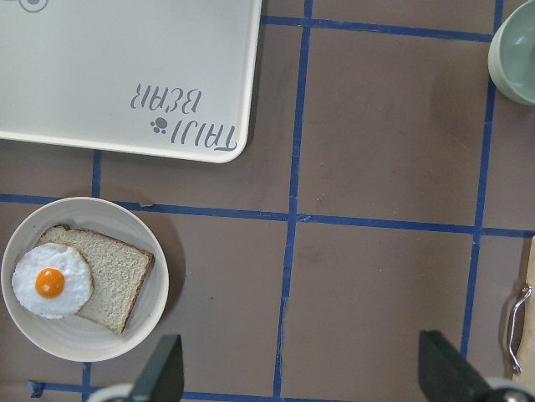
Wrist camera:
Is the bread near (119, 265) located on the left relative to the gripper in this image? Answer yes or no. Yes.
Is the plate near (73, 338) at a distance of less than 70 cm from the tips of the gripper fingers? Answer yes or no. Yes.
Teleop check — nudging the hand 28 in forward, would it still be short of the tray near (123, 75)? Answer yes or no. No.
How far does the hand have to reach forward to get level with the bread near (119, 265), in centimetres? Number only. 30.3
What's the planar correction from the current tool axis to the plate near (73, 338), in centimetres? 25.7 left / 14.2 down
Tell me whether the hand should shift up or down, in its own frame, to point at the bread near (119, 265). down
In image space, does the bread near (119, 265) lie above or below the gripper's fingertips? Above.
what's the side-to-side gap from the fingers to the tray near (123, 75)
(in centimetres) 19.1 left
